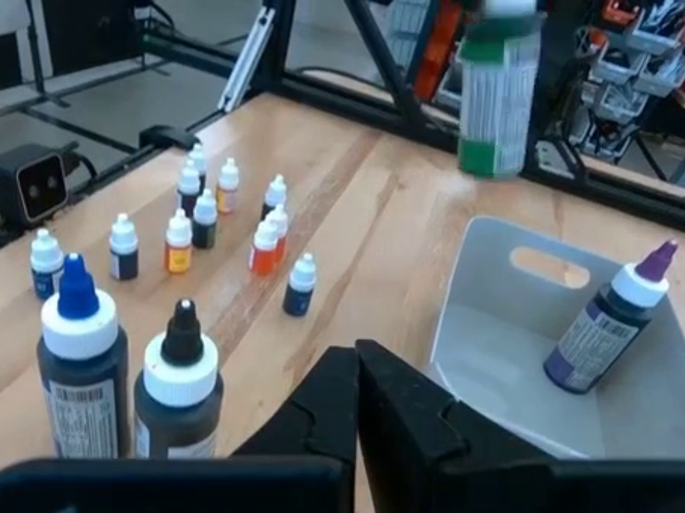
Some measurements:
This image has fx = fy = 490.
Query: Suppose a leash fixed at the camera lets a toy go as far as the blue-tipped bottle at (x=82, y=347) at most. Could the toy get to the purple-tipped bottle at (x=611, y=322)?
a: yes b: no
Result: b
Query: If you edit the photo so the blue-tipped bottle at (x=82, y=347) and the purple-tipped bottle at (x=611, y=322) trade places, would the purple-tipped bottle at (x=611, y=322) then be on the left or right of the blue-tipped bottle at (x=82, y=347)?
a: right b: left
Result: b
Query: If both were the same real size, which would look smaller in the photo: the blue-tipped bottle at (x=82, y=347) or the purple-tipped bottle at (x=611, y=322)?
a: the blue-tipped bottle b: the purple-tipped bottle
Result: b
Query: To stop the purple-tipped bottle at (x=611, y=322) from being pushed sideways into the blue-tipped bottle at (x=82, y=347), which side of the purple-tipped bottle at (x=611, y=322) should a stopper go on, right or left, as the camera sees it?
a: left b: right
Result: a
